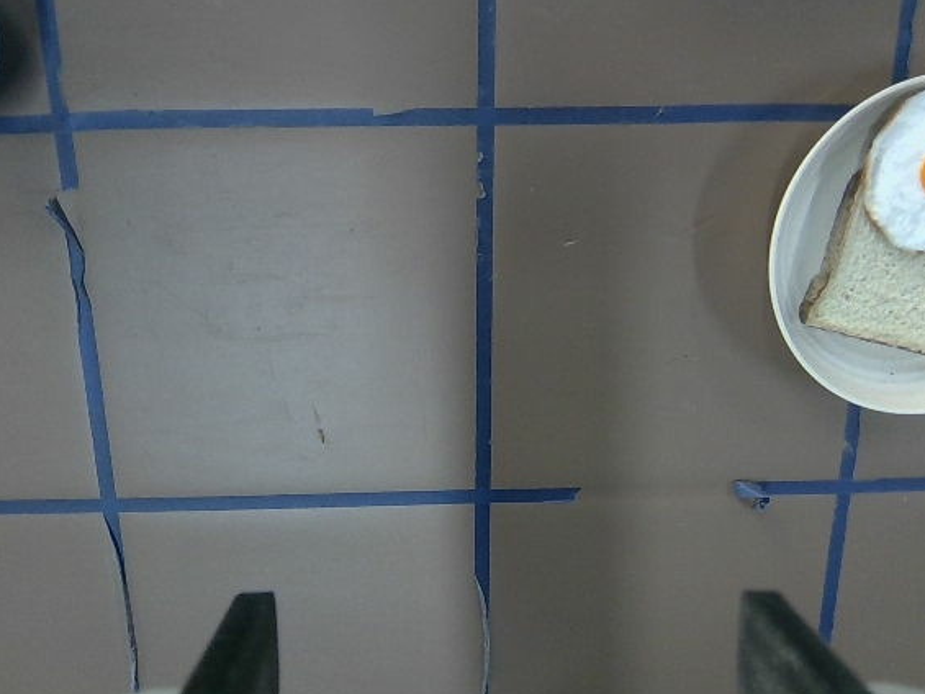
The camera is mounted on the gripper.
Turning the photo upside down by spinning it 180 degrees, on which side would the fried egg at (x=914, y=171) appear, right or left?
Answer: Left
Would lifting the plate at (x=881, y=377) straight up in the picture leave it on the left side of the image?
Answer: No
